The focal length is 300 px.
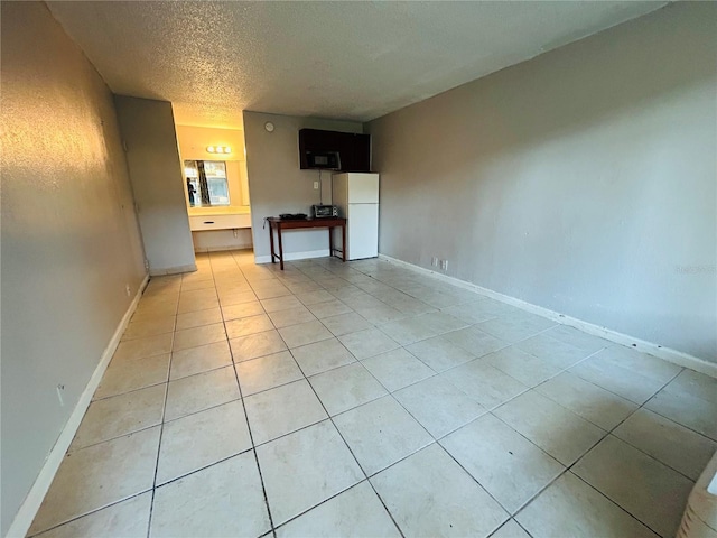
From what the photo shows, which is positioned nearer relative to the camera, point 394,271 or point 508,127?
point 508,127

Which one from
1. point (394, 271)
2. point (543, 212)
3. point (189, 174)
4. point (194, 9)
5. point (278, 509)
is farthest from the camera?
point (189, 174)

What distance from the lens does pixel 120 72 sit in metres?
2.92

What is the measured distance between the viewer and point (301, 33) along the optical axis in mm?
2217

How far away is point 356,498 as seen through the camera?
46.4 inches

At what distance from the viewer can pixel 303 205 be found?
201 inches

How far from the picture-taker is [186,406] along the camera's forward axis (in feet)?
5.49

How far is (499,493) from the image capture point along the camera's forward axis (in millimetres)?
1199

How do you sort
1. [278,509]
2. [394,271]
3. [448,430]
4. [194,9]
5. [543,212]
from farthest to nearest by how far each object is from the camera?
[394,271] > [543,212] > [194,9] > [448,430] > [278,509]

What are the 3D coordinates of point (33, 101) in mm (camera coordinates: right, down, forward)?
(-1704, -877, 1552)

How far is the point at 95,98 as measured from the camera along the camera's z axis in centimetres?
279

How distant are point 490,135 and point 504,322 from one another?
191 centimetres

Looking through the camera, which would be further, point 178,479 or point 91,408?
point 91,408

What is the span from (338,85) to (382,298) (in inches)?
96.7

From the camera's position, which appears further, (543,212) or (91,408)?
(543,212)

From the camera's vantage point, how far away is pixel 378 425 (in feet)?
5.05

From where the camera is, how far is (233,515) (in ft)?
3.66

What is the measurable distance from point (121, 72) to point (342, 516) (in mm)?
4079

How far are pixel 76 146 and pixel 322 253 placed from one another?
365 centimetres

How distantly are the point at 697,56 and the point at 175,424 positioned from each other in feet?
12.1

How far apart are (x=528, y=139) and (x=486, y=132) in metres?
0.48

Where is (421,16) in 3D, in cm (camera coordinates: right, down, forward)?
(43, -171, 201)

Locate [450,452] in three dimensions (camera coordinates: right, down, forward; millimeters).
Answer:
(432, 856, 1385)
